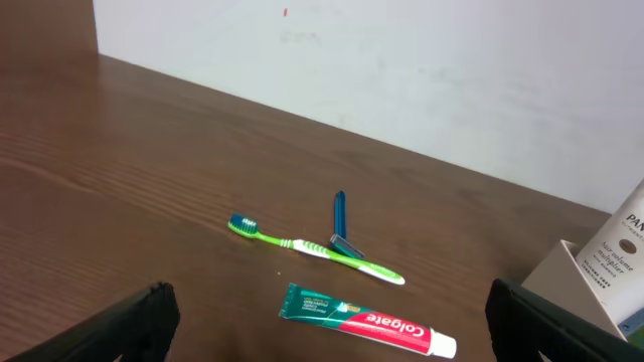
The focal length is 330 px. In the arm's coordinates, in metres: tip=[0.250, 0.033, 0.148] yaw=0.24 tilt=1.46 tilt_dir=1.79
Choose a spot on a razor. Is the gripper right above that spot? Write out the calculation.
Razor: at (340, 217)
Going straight down, the gripper lands: below the picture
Gap right in the picture ≈ 0.061 m
Gap up in the picture ≈ 0.241 m
Picture right, in the arm's axes = (cos(yaw), sin(yaw)) = (cos(0.24), sin(0.24)) = (0.971, 0.238)
Picture up, in the arm's axes = (-sin(yaw), cos(yaw)) = (-0.238, 0.971)
Move = gap right · picture right + gap up · picture up = 0.061 · (0.971, 0.238) + 0.241 · (-0.238, 0.971) = (0.002, 0.249) m
Target = tip + move = (0.250, 0.033) + (0.002, 0.249) = (0.252, 0.282) m
Distance to move = √(0.002² + 0.249²) = 0.249 m
Lined up (within 0.02 m)? 0.249 ≥ 0.02, so no
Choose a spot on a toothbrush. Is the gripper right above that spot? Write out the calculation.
Toothbrush: at (317, 249)
Going straight down, the gripper lands: below the picture
Gap right in the picture ≈ 0.035 m
Gap up in the picture ≈ 0.179 m
Picture right, in the arm's axes = (cos(yaw), sin(yaw)) = (cos(0.24), sin(0.24)) = (0.971, 0.238)
Picture up, in the arm's axes = (-sin(yaw), cos(yaw)) = (-0.238, 0.971)
Move = gap right · picture right + gap up · picture up = 0.035 · (0.971, 0.238) + 0.179 · (-0.238, 0.971) = (-0.009, 0.182) m
Target = tip + move = (0.250, 0.033) + (-0.009, 0.182) = (0.241, 0.215) m
Distance to move = √((-0.009)² + 0.182²) = 0.182 m
Lined up (within 0.02 m)? 0.182 ≥ 0.02, so no
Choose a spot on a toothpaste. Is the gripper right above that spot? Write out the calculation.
Toothpaste: at (367, 321)
Going straight down, the gripper lands: below the picture
Gap right in the picture ≈ 0.076 m
Gap up in the picture ≈ 0.101 m
Picture right, in the arm's axes = (cos(yaw), sin(yaw)) = (cos(0.24), sin(0.24)) = (0.971, 0.238)
Picture up, in the arm's axes = (-sin(yaw), cos(yaw)) = (-0.238, 0.971)
Move = gap right · picture right + gap up · picture up = 0.076 · (0.971, 0.238) + 0.101 · (-0.238, 0.971) = (0.050, 0.116) m
Target = tip + move = (0.250, 0.033) + (0.050, 0.116) = (0.300, 0.149) m
Distance to move = √(0.050² + 0.116²) = 0.126 m
Lined up (within 0.02 m)? 0.126 ≥ 0.02, so no
